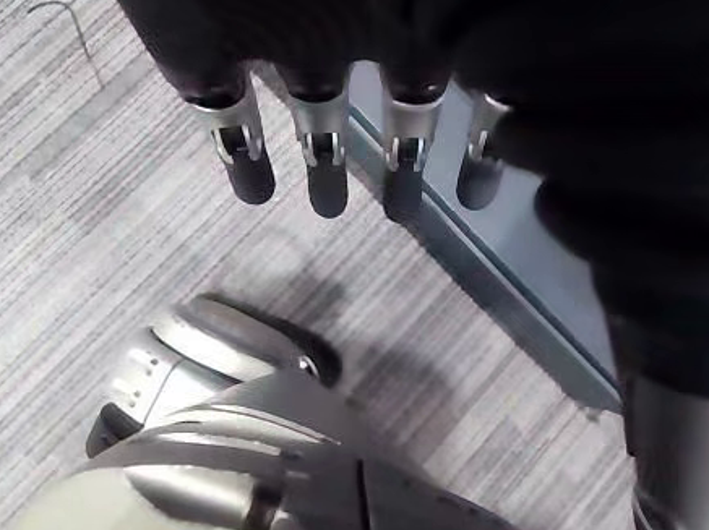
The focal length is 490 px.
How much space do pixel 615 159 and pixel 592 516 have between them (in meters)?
0.657

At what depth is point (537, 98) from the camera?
6.5cm

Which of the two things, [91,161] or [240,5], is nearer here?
[240,5]

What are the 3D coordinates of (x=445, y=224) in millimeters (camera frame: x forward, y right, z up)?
(478, 88, 38)

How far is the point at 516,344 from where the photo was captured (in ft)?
1.905

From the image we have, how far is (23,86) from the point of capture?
55.7 cm

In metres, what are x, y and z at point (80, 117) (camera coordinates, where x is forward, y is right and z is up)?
(0.559, -0.284, 0.150)

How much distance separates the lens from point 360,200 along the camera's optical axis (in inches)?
22.98

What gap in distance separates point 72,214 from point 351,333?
1.036 feet

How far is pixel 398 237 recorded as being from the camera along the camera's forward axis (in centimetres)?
58.3

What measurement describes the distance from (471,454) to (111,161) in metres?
0.514

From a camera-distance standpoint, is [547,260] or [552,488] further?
[552,488]

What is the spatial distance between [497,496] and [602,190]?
1.921 ft

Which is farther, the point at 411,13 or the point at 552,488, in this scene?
the point at 552,488

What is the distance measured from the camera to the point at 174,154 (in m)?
0.565

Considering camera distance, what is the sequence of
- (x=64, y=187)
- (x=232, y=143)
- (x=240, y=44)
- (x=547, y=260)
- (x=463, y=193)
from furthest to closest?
(x=64, y=187) → (x=547, y=260) → (x=463, y=193) → (x=232, y=143) → (x=240, y=44)

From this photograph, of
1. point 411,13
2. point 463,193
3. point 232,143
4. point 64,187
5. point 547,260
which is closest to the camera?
point 411,13

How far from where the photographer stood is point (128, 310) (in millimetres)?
535

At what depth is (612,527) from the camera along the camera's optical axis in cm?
56.7

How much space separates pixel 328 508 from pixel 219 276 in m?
0.443

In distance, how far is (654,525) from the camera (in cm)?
9.4

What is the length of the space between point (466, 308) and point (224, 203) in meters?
0.299

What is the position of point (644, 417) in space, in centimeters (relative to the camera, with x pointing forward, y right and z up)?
(8.2, 5.1, -2.7)
